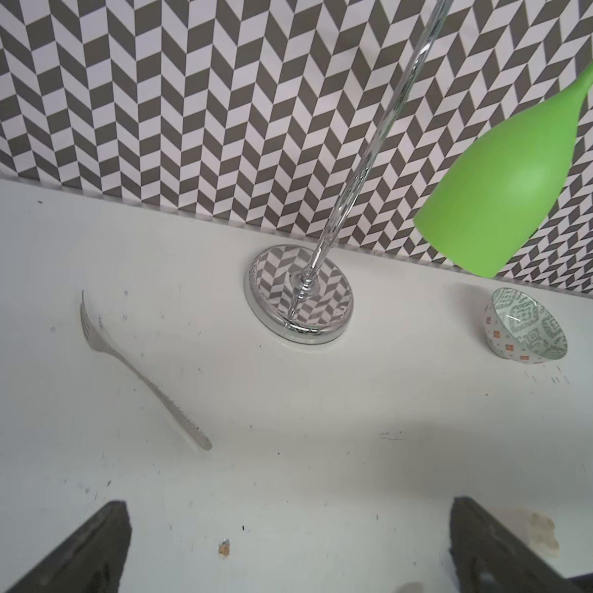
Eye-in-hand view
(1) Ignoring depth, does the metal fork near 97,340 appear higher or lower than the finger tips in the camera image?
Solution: In the camera image, the metal fork near 97,340 appears higher than the finger tips.
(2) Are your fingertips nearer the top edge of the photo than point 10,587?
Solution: Yes.
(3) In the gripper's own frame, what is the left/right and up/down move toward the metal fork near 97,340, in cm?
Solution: To center the metal fork near 97,340 on the tool axis, the gripper moves 16.6 centimetres left and 7.7 centimetres down.
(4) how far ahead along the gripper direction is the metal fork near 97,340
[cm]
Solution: It's 21.2 centimetres.
